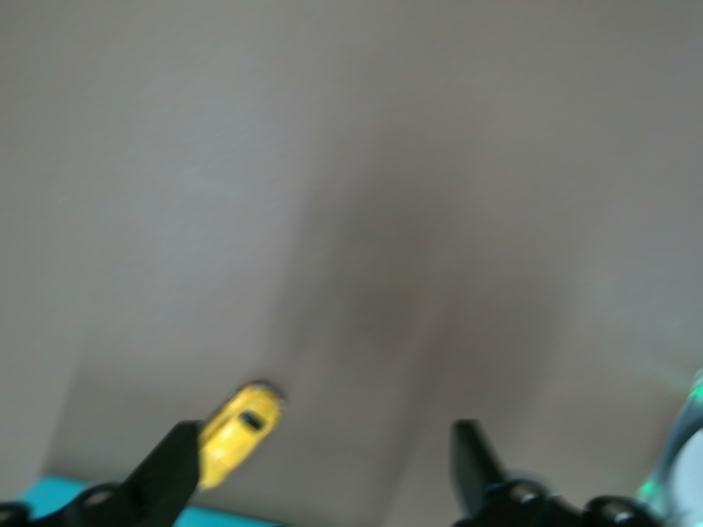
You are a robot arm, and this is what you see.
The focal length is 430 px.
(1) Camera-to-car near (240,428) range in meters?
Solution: 0.374 m
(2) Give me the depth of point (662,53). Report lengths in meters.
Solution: 0.424 m
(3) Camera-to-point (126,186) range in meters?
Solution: 0.359 m
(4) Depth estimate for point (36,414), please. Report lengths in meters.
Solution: 0.373 m
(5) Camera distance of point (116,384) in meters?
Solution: 0.382 m
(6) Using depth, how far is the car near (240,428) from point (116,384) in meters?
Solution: 0.120 m
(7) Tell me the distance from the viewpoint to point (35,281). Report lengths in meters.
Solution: 0.358 m
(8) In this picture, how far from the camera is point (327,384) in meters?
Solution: 0.415 m
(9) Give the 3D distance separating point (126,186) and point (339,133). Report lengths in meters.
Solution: 0.189 m
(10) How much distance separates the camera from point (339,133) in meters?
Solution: 0.382 m
